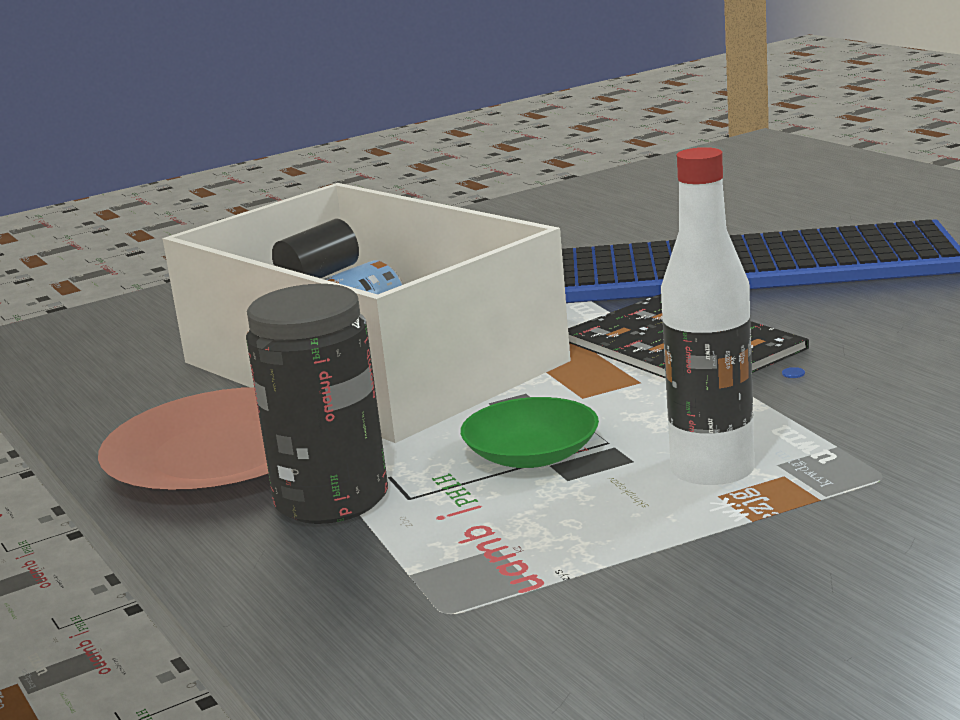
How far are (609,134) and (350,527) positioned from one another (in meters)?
4.830

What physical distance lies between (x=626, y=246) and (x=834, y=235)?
0.677ft

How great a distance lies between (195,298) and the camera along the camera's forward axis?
130.9 centimetres

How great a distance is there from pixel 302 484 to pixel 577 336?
1.195ft

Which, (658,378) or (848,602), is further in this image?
(658,378)

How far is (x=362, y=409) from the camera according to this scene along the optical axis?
101.9 centimetres

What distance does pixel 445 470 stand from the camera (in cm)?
109.9

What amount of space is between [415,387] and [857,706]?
475 millimetres

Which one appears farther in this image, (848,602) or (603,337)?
(603,337)

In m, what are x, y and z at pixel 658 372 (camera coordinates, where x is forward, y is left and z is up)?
(1.227, -0.148, -0.010)

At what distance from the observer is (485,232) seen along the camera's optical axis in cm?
129.2

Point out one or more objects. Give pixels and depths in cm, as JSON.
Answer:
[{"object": "bottle", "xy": [707, 334], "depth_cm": 99.4}, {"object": "jar", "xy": [317, 402], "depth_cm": 99.8}]

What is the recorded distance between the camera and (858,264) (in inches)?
54.79

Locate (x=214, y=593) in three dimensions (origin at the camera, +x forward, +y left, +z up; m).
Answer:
(0.964, 0.173, -0.152)

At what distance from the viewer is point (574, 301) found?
1408 mm

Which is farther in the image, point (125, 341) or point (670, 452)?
point (125, 341)

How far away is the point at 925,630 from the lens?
2.778 feet

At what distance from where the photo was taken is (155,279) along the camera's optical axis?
455.1 centimetres
